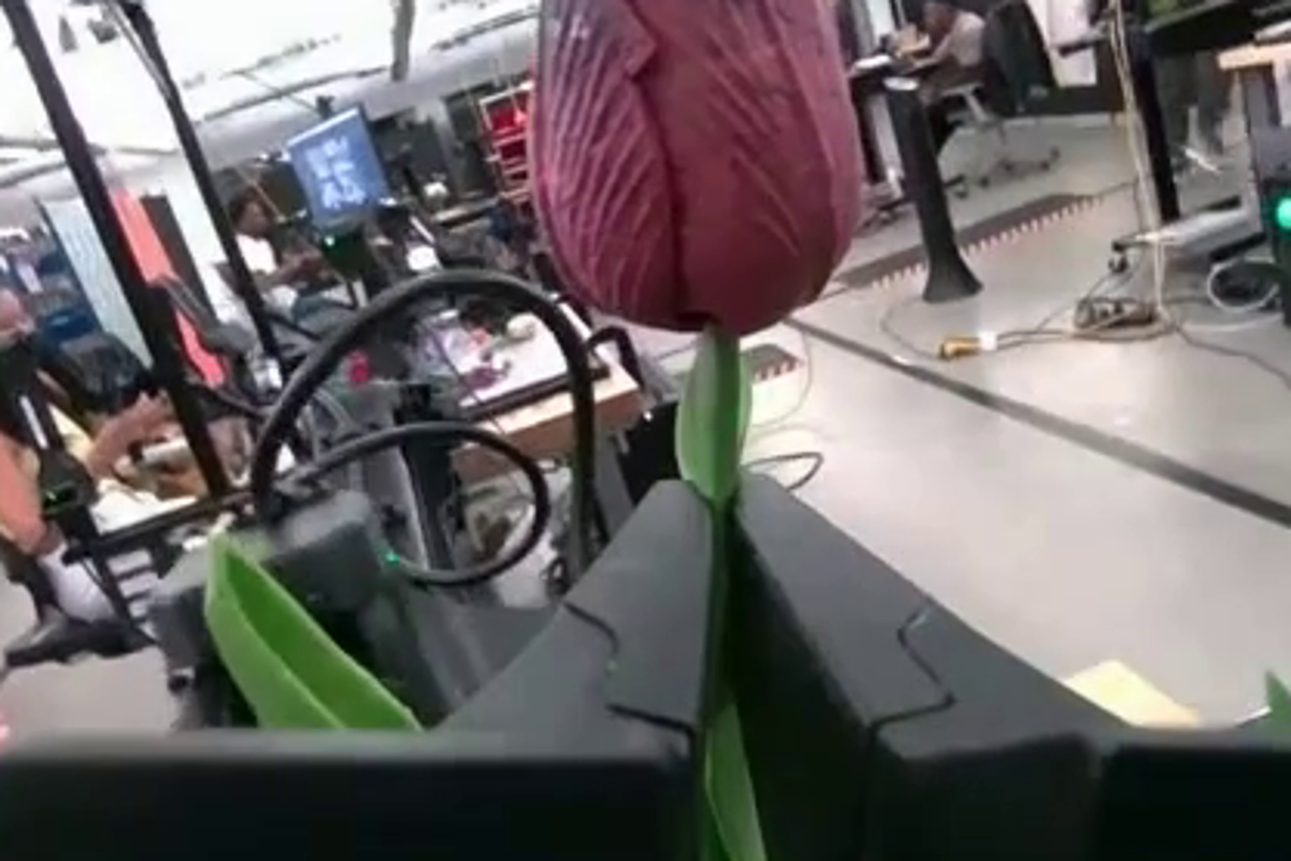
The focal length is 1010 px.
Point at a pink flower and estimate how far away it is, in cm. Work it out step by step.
Position in the image: (698, 131)
Edge pixels: (540, 72), (840, 72)
Size in the image = 840 − 540 = 300 px
Actual size ≈ 2.8 cm
Distance from the camera = focal length × actual size ÷ size in the image = 1010 × 2.8 ÷ 300 = 9.4 cm
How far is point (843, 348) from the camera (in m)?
4.25
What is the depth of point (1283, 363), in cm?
285.4
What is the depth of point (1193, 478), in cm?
245.1
